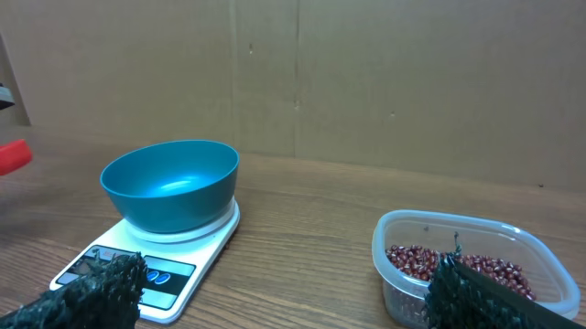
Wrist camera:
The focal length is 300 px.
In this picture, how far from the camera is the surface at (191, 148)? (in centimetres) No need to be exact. 45 centimetres.
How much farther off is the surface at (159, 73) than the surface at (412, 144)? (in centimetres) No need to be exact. 10 centimetres.
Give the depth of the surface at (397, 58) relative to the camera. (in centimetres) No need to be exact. 53 centimetres.
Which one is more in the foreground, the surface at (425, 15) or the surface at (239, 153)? The surface at (425, 15).
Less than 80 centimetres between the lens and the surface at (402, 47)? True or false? True.
